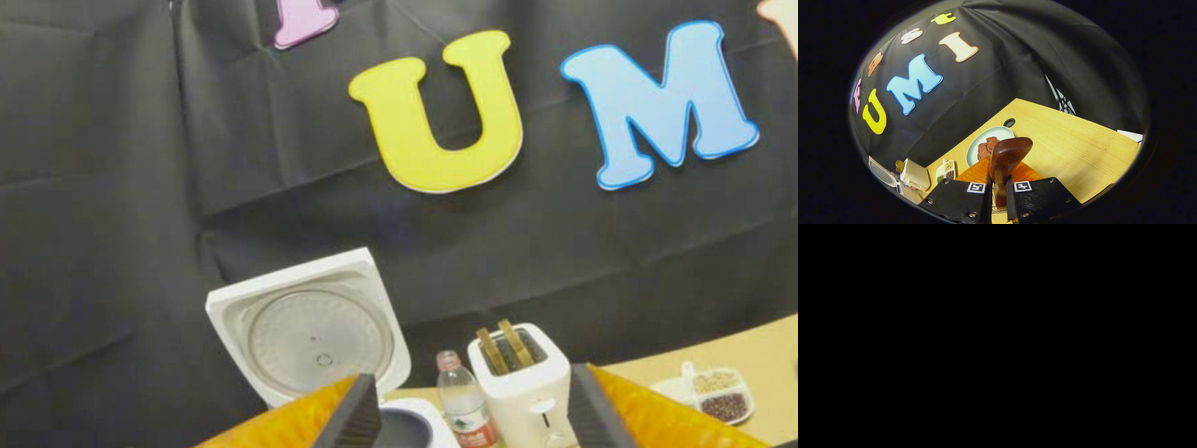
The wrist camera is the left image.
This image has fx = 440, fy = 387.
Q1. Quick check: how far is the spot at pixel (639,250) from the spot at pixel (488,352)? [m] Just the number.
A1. 0.383

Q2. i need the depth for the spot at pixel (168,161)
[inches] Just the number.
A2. 41.0

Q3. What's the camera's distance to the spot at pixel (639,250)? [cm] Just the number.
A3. 75.4

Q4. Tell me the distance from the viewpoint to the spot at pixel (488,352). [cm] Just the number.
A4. 65.2

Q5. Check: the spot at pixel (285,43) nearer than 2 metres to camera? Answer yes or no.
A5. yes

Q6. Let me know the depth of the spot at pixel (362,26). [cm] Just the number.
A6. 90.3

